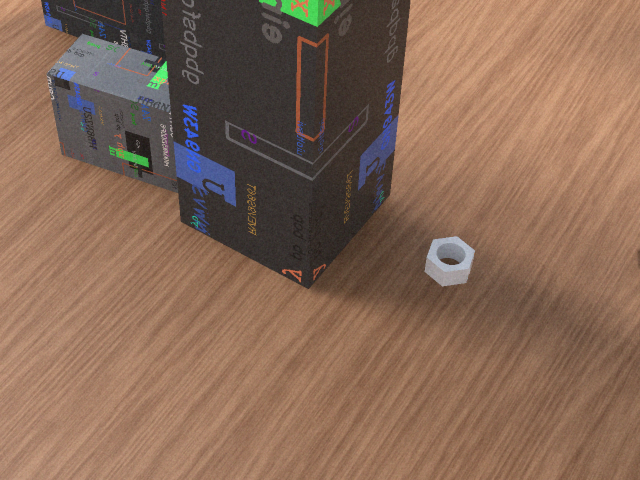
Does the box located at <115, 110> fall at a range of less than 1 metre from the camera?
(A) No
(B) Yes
(B) Yes
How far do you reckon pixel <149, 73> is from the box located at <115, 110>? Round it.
0.02 metres
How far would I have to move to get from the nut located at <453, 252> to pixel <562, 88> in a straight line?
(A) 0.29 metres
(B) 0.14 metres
(B) 0.14 metres
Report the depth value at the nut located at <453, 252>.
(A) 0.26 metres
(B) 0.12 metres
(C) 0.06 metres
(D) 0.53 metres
(D) 0.53 metres
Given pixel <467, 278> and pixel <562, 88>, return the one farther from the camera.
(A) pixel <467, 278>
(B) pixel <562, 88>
(B) pixel <562, 88>
